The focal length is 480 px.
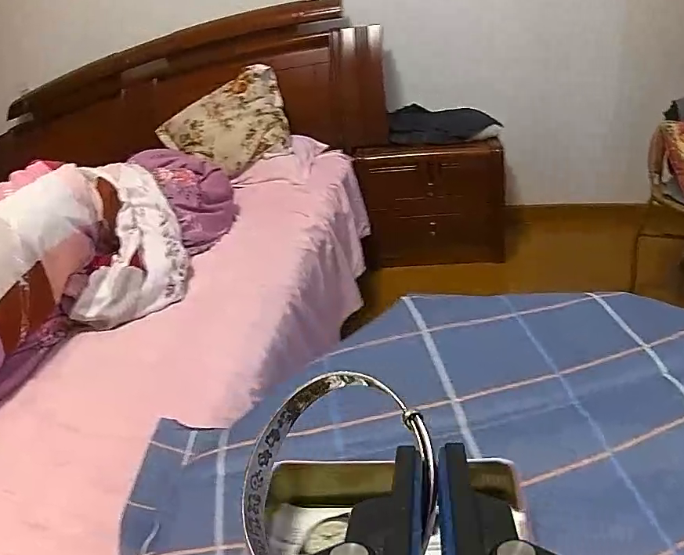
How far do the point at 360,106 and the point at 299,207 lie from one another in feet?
2.040

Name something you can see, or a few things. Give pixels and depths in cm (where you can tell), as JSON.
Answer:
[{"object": "silver bangle", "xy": [264, 461]}, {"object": "wooden nightstand", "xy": [436, 203], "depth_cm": 170.3}, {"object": "blue checked tablecloth", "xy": [577, 375], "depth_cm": 35.2}, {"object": "open metal tin", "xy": [502, 469], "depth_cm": 24.9}]

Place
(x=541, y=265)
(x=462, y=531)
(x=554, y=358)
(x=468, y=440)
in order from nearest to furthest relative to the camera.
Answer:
(x=462, y=531) → (x=468, y=440) → (x=554, y=358) → (x=541, y=265)

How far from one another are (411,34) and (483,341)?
5.728ft

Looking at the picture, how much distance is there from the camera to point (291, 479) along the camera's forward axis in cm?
28.2

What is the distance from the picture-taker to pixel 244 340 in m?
0.768

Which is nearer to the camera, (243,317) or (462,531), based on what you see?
(462,531)

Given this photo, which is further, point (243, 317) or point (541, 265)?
point (541, 265)

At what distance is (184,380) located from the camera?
0.689 m

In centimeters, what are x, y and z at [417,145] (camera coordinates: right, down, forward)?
(26.2, -48.5, 171.0)

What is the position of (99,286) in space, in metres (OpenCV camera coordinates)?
(-0.489, 0.006, 0.881)

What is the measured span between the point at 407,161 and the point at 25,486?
148.7cm

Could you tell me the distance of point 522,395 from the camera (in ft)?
1.136

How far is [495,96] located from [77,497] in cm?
196.5

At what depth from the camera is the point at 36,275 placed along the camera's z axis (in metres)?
0.775

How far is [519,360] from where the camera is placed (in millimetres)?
380

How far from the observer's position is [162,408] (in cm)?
63.9

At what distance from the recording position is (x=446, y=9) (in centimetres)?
171.9
